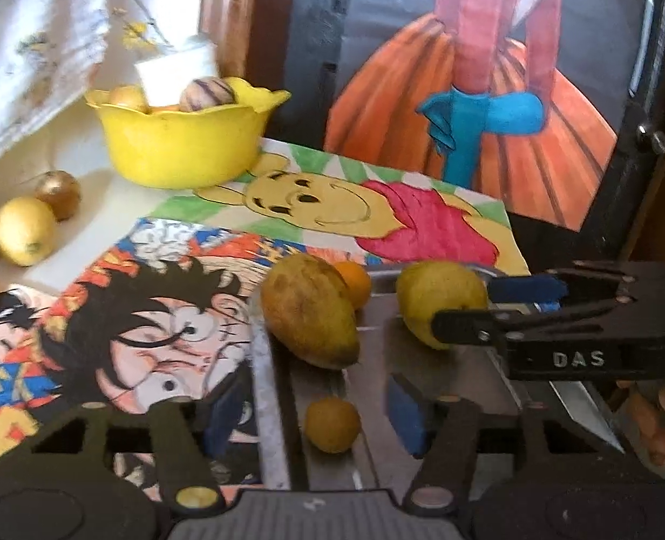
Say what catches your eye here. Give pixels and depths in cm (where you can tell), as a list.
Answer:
- brownish mango (309, 316): 20.8 cm
- small orange fruit (332, 424): 17.2 cm
- yellow-green round fruit (435, 299)

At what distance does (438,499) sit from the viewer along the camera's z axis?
0.058 meters

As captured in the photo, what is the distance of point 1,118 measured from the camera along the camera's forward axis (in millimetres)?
231

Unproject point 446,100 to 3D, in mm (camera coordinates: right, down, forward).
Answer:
(212, -313, 671)

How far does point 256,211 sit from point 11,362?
26.1cm

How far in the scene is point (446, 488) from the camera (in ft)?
0.199

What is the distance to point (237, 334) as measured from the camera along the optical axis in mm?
236

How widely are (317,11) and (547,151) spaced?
1.684 feet

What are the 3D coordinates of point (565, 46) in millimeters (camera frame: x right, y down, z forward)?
(446, -427, 576)

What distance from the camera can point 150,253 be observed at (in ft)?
0.955

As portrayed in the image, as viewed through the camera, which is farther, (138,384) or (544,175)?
(544,175)

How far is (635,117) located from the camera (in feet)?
2.034

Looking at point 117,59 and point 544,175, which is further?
point 544,175

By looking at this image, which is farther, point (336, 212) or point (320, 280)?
point (336, 212)

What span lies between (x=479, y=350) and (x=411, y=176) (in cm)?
31.8

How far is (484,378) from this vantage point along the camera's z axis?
229 mm

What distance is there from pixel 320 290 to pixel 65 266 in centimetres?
20.1

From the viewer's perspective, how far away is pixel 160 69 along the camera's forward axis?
1.028 ft
